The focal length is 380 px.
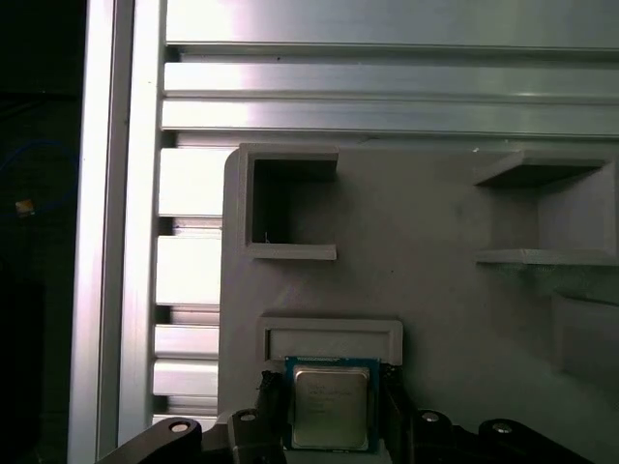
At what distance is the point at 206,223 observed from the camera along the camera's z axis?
0.174m

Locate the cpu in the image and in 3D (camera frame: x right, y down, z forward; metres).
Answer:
(331, 411), at (0.008, 0.067, 0.147)

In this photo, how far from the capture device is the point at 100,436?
0.170 m

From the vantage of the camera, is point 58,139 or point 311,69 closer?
point 311,69

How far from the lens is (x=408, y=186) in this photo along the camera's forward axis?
0.164m

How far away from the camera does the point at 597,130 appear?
0.171m

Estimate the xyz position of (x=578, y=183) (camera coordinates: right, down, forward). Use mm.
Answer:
(97, -19, 136)

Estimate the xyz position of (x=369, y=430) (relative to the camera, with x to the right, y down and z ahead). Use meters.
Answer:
(0.023, 0.075, 0.147)

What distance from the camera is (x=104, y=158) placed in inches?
6.83

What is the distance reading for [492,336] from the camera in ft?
0.528

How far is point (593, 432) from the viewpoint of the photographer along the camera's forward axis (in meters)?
0.159

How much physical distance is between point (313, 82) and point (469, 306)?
0.396 ft

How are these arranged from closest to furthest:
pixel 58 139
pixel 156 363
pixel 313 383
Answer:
pixel 313 383, pixel 156 363, pixel 58 139

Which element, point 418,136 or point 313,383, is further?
point 418,136

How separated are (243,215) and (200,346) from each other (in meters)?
0.077

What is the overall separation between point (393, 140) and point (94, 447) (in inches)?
7.56

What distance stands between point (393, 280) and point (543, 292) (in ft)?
0.210

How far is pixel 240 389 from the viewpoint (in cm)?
16.2
